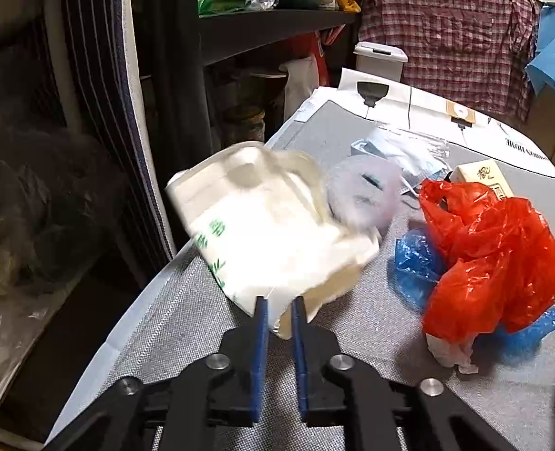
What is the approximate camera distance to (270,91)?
0.585 m

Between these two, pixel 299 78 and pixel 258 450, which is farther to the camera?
pixel 299 78

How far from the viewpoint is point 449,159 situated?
1.074 feet

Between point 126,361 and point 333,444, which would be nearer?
point 333,444

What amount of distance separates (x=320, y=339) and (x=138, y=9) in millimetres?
208

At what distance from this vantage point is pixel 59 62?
0.166 metres

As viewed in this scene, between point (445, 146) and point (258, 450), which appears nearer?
point (258, 450)

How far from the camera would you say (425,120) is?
413mm

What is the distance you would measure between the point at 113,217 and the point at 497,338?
316 millimetres

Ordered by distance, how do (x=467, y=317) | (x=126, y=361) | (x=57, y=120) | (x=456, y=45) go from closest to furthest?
1. (x=467, y=317)
2. (x=126, y=361)
3. (x=57, y=120)
4. (x=456, y=45)

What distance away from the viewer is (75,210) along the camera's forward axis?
19.0cm

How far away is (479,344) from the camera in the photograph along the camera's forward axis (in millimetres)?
148

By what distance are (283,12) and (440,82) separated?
1046 mm

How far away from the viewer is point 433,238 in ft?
0.587

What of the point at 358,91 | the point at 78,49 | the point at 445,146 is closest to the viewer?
the point at 78,49

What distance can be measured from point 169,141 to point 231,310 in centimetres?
12.9

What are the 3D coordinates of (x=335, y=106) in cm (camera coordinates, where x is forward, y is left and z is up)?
(39.6, -8.3, 17.3)

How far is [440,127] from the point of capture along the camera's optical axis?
1.316 feet

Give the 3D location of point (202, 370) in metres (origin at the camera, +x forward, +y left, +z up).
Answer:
(0.068, 0.020, -0.037)

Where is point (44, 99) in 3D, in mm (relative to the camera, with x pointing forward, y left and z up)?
(183, 209, 114)

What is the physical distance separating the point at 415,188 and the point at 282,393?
215mm

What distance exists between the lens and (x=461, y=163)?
323 mm

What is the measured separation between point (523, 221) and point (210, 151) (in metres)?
0.222
